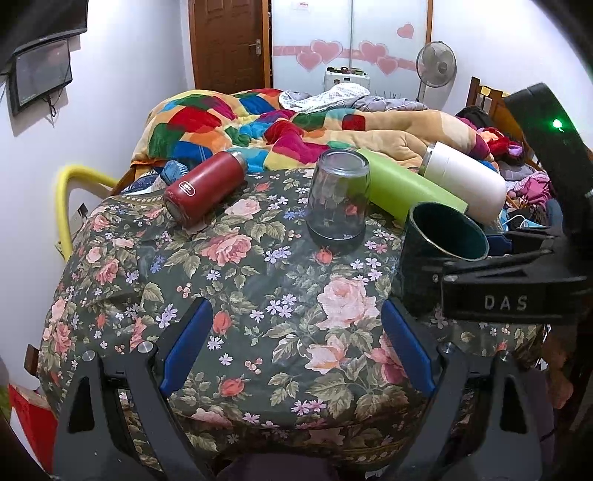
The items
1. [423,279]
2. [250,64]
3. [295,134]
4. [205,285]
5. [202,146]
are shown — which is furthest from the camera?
[250,64]

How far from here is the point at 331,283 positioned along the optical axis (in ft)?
0.71

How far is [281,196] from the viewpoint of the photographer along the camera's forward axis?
0.31m

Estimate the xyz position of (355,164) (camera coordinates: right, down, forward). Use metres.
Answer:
(0.058, -0.074, 0.214)

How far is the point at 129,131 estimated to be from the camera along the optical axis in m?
1.20

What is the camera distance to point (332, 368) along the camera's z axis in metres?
0.16

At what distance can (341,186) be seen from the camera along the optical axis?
21.0 cm

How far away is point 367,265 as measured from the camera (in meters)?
0.23

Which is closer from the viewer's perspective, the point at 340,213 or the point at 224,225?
the point at 340,213

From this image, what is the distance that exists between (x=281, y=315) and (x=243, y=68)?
274.0 cm

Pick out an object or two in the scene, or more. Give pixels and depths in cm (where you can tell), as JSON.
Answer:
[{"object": "floral table", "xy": [230, 281], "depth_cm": 22.1}, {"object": "quilt-covered bed", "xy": [297, 126]}, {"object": "upside-down clear glass", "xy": [339, 196]}, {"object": "green bottle", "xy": [404, 192], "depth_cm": 23.6}, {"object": "red flask", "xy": [204, 187], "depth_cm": 25.8}, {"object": "white bottle", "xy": [463, 181], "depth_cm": 23.9}]

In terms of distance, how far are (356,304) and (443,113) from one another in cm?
75.5

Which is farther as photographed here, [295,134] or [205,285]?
[295,134]

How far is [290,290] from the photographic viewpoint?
0.21 meters

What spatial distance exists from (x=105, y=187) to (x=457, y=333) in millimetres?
1600

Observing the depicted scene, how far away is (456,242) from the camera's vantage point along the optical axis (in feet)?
0.54

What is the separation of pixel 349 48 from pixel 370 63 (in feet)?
0.81

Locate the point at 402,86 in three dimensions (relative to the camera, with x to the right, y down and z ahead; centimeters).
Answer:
(102.5, -147.9, 166.8)
